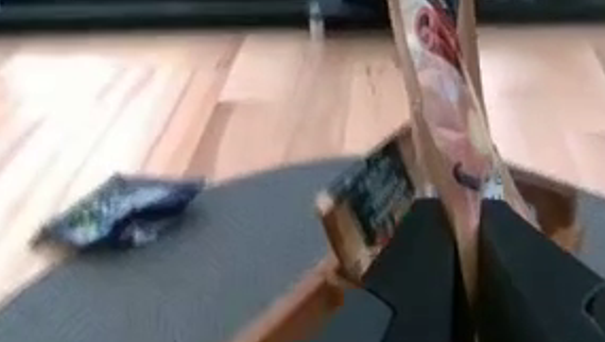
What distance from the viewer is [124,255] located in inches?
14.36

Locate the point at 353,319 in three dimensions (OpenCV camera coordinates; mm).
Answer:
(5, 14, 69)

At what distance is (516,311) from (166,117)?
420 millimetres

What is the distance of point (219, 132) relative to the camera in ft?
1.49

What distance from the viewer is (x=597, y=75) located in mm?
469

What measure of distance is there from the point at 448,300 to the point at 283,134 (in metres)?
0.38

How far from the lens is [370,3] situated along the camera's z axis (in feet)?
1.83

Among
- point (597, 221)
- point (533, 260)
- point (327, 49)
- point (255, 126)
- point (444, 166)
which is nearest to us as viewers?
point (533, 260)

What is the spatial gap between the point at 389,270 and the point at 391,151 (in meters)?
0.20

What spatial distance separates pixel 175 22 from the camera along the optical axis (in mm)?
592

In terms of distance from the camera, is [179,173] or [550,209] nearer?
[550,209]

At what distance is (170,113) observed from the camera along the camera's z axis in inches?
18.91

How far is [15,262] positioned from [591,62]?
1.294 feet

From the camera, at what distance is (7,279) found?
0.36 metres

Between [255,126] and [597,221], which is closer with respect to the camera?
[597,221]

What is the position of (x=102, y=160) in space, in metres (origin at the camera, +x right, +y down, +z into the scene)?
(-0.119, -0.007, 0.441)

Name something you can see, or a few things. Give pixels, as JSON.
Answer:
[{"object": "pale flat tea sachet", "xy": [434, 47]}]

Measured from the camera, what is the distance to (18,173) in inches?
17.18
